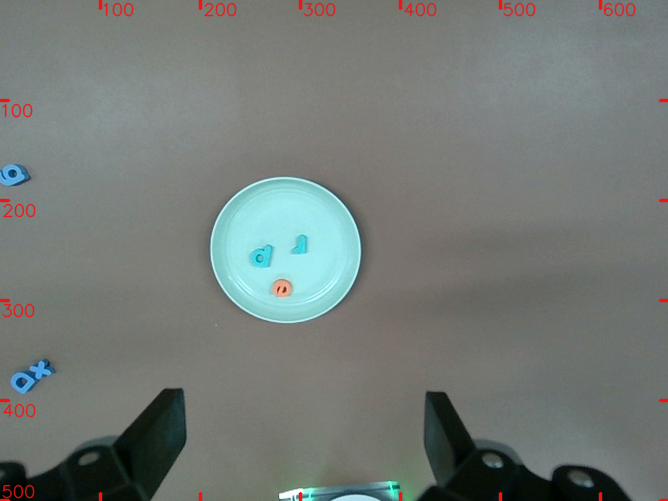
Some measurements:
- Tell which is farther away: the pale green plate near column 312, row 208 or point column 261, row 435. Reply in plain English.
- Between the pale green plate near column 312, row 208 and point column 261, row 435, the one lying at greater depth is point column 261, row 435.
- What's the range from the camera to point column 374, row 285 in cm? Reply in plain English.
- The depth of point column 374, row 285 is 58cm.
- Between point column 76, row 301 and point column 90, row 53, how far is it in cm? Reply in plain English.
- distance from point column 90, row 53 to point column 76, row 301 is roughly 33cm
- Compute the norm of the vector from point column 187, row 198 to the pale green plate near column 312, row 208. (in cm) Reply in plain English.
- The actual distance between point column 187, row 198 and the pale green plate near column 312, row 208 is close to 17cm.
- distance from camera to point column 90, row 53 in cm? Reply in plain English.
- The depth of point column 90, row 53 is 50cm.
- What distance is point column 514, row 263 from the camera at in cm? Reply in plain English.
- The range from the camera to point column 514, row 263 is 58cm.
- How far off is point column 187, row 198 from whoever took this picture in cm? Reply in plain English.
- The image puts point column 187, row 198 at a depth of 55cm.
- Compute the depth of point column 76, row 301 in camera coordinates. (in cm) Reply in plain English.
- The scene depth at point column 76, row 301 is 58cm.
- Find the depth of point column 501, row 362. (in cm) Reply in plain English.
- The depth of point column 501, row 362 is 61cm.
